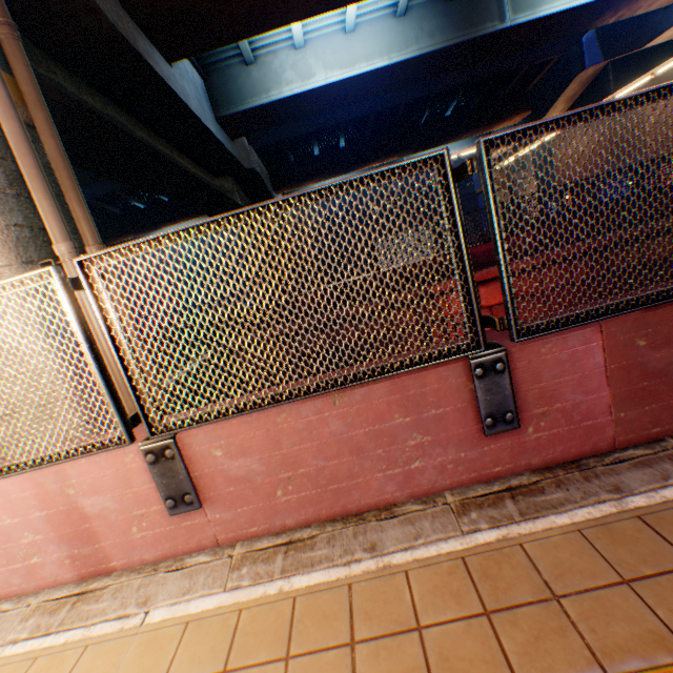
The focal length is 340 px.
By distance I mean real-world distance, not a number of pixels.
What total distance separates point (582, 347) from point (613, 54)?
21.7 m

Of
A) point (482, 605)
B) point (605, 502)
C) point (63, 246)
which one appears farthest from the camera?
point (63, 246)

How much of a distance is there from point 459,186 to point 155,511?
48.7 meters

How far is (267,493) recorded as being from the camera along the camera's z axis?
2.49 m

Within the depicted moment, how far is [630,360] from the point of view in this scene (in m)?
2.29

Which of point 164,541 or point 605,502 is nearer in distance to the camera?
point 605,502

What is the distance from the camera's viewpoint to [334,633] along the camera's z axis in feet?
5.85

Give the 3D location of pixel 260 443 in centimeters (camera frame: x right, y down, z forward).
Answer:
(-54, 76, 240)

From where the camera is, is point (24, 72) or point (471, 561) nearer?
point (471, 561)

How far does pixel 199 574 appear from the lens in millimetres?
2379

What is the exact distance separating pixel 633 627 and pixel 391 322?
38.1ft

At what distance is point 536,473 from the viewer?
2.40m

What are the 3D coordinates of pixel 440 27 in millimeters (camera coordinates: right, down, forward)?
(3501, -10433, 11375)

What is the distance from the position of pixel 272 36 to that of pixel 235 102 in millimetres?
2330

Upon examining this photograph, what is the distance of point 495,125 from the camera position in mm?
22797

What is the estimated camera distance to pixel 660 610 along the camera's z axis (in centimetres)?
150

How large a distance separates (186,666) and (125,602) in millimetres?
829

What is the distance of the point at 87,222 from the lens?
176 inches

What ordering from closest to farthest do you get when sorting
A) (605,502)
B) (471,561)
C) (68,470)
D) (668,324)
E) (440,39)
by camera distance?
(471,561), (605,502), (668,324), (68,470), (440,39)

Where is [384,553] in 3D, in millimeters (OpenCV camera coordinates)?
(309, 1400, 2170)

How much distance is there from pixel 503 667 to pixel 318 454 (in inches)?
55.7

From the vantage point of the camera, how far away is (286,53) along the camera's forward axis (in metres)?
11.5

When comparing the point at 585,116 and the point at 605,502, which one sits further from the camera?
the point at 605,502
